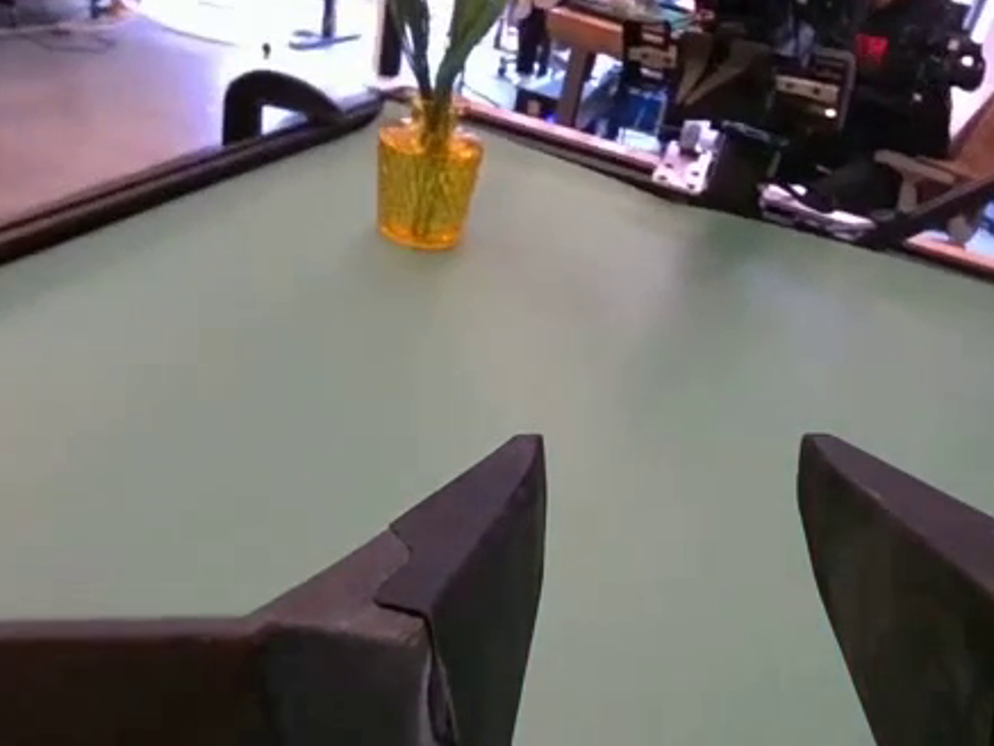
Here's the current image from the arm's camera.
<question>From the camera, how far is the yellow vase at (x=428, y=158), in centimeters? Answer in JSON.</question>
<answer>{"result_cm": 48.9}</answer>
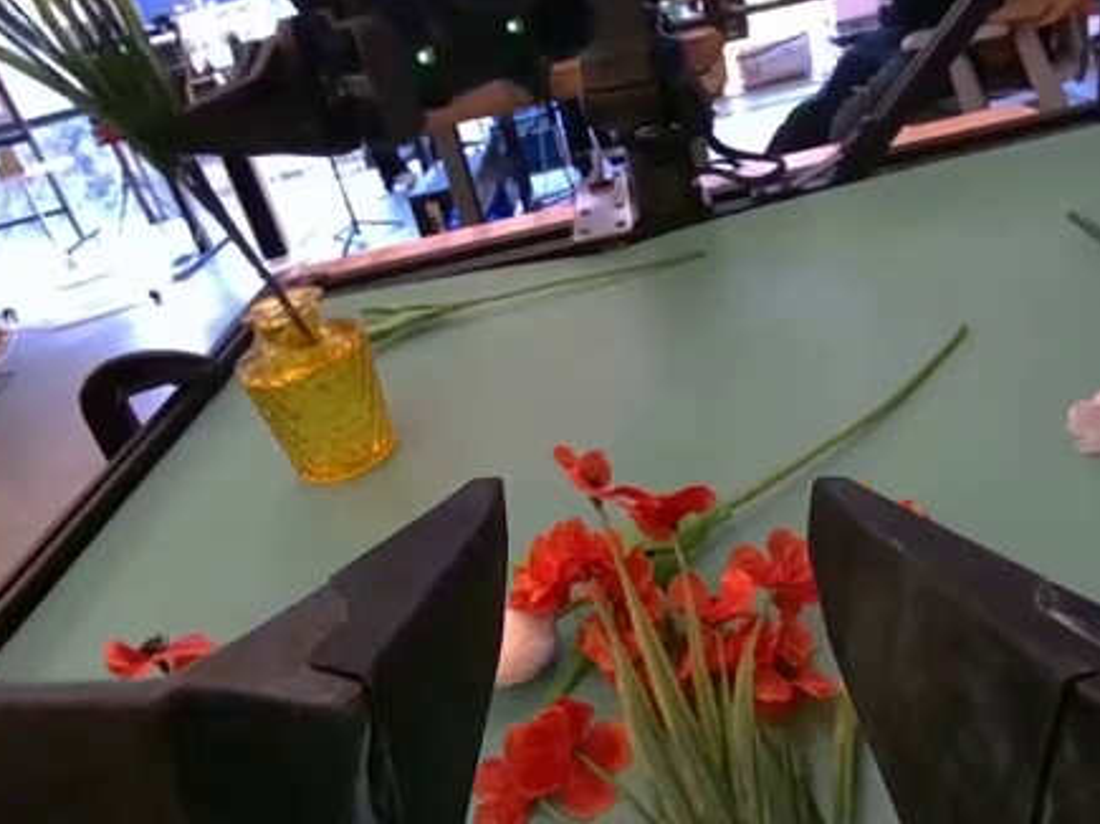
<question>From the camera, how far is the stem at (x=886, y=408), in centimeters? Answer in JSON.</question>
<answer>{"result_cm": 39.4}</answer>
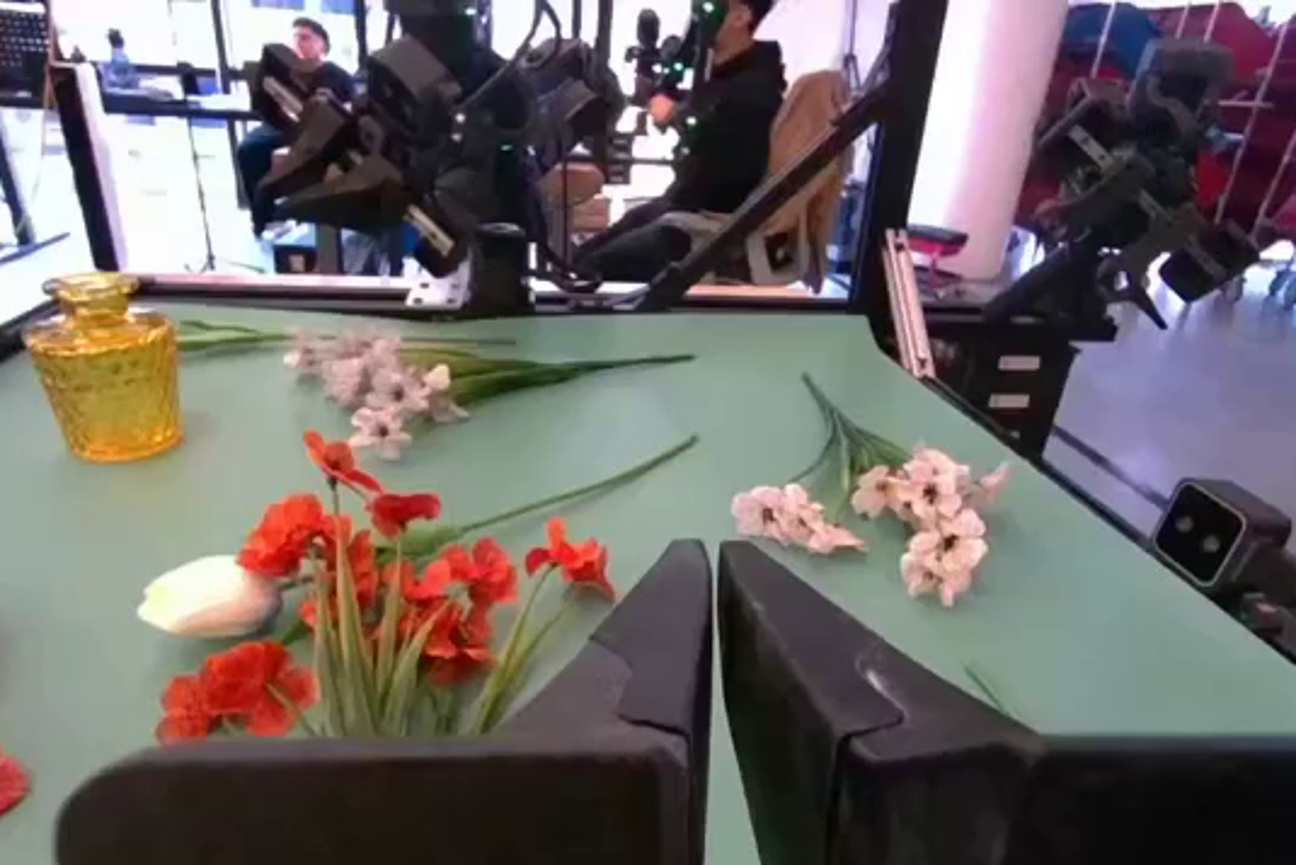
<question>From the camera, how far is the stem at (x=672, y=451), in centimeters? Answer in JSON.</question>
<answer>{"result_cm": 51.1}</answer>
